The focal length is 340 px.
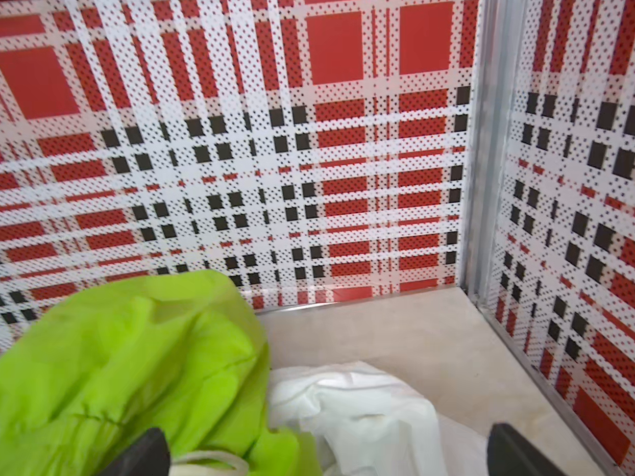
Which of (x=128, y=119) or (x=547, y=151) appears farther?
(x=128, y=119)

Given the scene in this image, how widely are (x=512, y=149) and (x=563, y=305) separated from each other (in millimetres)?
199

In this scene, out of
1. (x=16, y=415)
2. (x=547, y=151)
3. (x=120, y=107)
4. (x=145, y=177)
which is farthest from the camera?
(x=145, y=177)

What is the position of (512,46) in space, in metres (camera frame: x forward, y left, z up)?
(0.418, -0.239, 0.218)

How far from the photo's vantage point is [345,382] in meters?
0.298

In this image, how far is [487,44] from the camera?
1.452ft

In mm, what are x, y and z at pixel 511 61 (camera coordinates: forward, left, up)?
(423, -241, 203)

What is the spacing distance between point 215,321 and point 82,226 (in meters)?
0.388

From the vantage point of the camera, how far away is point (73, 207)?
0.505 meters

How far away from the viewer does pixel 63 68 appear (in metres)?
0.430

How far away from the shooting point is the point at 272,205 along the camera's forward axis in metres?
0.528

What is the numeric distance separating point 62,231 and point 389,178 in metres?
0.487

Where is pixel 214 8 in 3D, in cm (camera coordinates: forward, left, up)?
(41.5, 11.8, 24.8)

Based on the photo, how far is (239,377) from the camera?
0.247m

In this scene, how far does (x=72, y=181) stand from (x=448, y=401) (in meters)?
0.551

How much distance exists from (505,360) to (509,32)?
1.223ft

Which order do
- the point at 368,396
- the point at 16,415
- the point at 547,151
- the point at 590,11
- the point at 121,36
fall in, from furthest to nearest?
the point at 121,36
the point at 547,151
the point at 590,11
the point at 368,396
the point at 16,415

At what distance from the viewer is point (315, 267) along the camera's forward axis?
0.576 metres

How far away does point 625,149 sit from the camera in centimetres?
29.4

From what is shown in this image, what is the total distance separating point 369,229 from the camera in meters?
0.549

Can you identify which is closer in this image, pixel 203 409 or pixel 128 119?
pixel 203 409

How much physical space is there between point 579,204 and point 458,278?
253 millimetres

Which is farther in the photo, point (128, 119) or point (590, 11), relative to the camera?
point (128, 119)
